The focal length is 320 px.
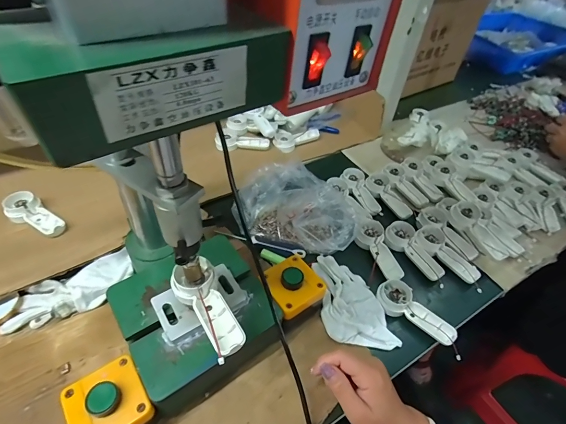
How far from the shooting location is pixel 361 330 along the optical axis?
1.411ft

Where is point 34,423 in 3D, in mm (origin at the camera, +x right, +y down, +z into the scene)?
(-261, 222, 339)

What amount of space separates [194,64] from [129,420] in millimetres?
329

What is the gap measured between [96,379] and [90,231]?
242 millimetres

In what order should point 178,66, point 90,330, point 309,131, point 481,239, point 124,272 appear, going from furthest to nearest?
point 309,131 → point 481,239 → point 124,272 → point 90,330 → point 178,66

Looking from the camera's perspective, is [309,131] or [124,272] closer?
[124,272]

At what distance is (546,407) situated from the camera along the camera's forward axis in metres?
1.054

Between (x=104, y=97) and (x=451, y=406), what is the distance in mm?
1250

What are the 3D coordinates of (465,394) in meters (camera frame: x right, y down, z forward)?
(0.549, 0.549, 0.972)

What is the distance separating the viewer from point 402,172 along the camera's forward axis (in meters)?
0.650

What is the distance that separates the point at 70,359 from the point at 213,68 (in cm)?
40.4

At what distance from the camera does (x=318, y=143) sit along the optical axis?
74.5 centimetres

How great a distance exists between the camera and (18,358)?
1.251 feet

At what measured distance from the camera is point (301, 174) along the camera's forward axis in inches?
23.53

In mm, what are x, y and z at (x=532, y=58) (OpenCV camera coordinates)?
(916, -563, 1187)

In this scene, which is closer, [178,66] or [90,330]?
[178,66]

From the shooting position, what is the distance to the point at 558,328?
2.119ft

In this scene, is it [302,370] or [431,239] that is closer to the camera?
[302,370]

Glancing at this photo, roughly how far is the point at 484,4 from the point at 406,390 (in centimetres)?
117.9

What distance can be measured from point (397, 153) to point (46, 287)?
0.675 metres

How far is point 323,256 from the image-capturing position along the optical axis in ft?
1.698

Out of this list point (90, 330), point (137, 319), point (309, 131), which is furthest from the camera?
point (309, 131)

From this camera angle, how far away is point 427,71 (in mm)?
932
